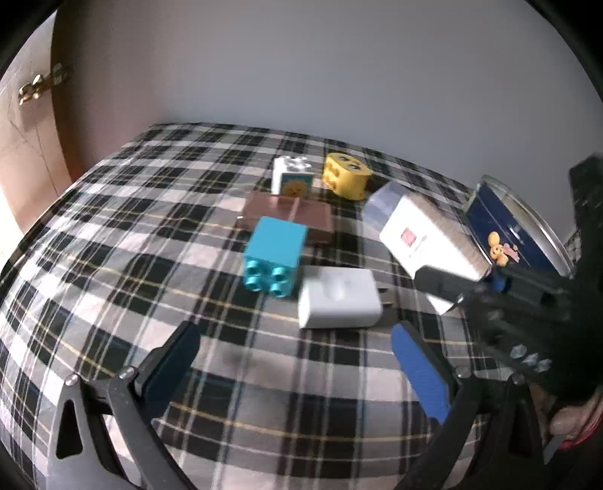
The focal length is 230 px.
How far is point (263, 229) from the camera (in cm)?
14.6
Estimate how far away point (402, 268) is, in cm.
18.5
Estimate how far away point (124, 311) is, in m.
0.120
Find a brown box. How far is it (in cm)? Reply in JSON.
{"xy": [311, 213], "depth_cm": 18.7}
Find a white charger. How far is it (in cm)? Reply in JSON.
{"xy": [335, 296], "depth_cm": 13.0}
